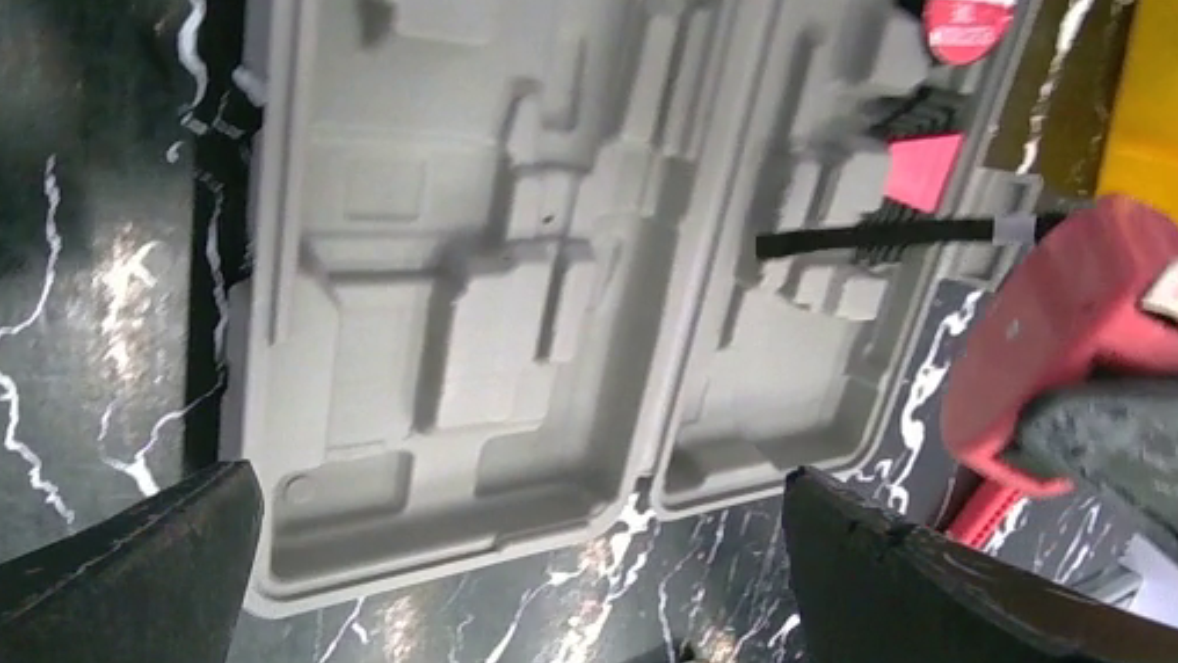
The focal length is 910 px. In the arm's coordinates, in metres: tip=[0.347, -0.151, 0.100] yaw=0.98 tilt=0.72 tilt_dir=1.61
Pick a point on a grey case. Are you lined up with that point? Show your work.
Grey case: at (571, 42)
Where the gripper would land, going straight down: (342, 340)
Error right in the picture ≈ 0.069 m
Error up in the picture ≈ 0.056 m
Picture right, in the arm's axes = (cos(yaw), sin(yaw)) = (cos(0.98), sin(0.98)) = (0.557, 0.830)
Picture up, in the arm's axes = (-sin(yaw), cos(yaw)) = (-0.830, 0.557)
Move = error right × picture right + error up × picture up = 0.069 × (0.557, 0.830) + 0.056 × (-0.830, 0.557) = (-0.008, 0.088) m
New position = tip + move = (0.347, -0.151) + (-0.008, 0.088) = (0.339, -0.063) m
Length of the move = √((-0.008)² + 0.088²) = 0.088 m
Lined up (within 0.02 m)? 0.088 ≥ 0.02, so no
